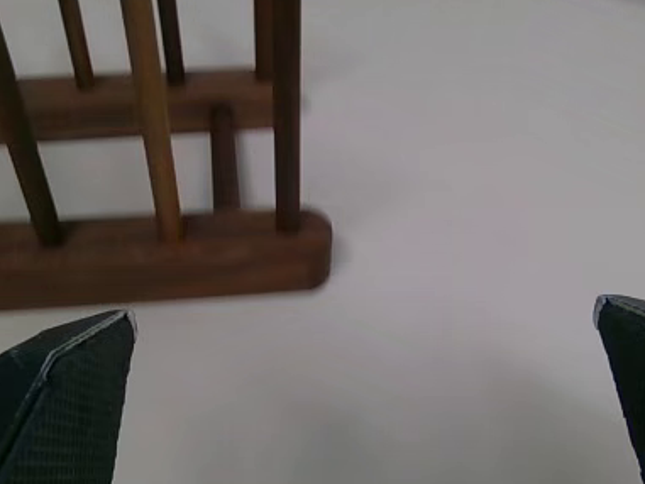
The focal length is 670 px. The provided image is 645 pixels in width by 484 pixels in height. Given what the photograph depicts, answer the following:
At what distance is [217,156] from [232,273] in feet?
0.220

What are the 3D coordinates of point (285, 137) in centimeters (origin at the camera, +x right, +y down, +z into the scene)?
(-1.0, -2.9, 18.9)

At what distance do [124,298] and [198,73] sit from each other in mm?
126

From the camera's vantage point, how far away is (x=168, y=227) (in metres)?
0.204

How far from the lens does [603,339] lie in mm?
102

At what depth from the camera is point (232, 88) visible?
284mm

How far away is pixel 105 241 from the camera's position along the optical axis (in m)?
0.208

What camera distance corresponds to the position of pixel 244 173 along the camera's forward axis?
0.262m

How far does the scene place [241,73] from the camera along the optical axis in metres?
0.294

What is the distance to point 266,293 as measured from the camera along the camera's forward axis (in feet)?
0.694

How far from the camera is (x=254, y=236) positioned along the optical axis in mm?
210

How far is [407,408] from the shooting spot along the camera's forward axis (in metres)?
0.171

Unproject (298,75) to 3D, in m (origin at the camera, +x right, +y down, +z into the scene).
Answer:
(-0.006, -0.044, 0.180)

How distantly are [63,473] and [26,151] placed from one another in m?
0.133

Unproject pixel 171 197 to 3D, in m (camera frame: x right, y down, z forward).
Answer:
(-0.045, -0.013, 0.199)

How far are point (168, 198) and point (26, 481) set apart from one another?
141 millimetres
